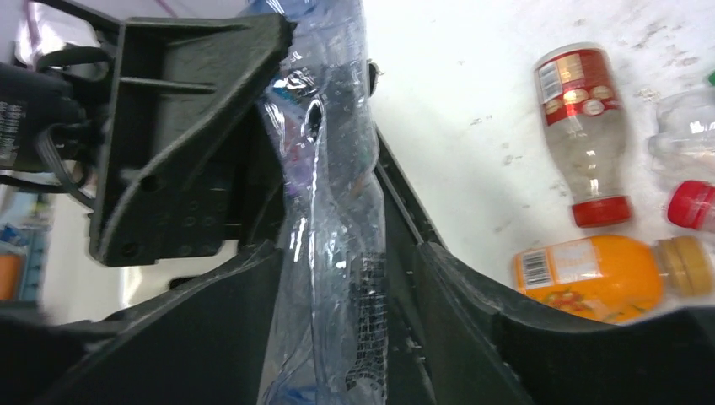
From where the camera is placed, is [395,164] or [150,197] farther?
[395,164]

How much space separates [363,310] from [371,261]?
0.055 ft

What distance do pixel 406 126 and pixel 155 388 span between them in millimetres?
455

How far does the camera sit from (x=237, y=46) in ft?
0.401

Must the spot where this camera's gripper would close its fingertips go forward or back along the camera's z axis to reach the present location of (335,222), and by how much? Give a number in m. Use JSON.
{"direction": "back", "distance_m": 0.020}

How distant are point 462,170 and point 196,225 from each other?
1.008ft

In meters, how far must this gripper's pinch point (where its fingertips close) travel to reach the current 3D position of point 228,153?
0.081

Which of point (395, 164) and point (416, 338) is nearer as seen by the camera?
point (416, 338)

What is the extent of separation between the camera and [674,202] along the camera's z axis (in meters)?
0.242

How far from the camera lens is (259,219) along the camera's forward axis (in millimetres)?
189

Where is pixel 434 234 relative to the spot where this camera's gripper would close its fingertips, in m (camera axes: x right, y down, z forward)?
(0.094, 0.019, 0.271)

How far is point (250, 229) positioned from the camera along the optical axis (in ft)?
0.629

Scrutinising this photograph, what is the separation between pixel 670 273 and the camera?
237mm

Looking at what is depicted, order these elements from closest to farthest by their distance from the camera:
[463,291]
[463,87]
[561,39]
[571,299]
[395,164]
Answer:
[463,291], [571,299], [561,39], [463,87], [395,164]

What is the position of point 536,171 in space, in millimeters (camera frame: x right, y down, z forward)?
(175, -29, 351)

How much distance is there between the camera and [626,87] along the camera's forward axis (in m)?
0.309

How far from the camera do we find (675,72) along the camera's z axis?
0.943 ft

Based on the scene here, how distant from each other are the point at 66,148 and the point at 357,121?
6.05 inches

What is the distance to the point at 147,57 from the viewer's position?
0.146 m

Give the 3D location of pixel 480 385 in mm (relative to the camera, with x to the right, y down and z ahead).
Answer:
(25, 37, 73)

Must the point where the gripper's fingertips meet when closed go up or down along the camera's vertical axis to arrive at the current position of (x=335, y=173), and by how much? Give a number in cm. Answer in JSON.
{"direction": "up", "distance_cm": 2.9}

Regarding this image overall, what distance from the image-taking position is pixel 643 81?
301 millimetres

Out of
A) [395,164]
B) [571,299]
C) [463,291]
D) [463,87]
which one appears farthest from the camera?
[395,164]

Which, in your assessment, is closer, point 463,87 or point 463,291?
point 463,291

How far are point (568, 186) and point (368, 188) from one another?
0.245 meters

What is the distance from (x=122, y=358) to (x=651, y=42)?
40.8 cm

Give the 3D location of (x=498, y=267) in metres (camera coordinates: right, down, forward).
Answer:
(0.142, 0.065, 0.360)
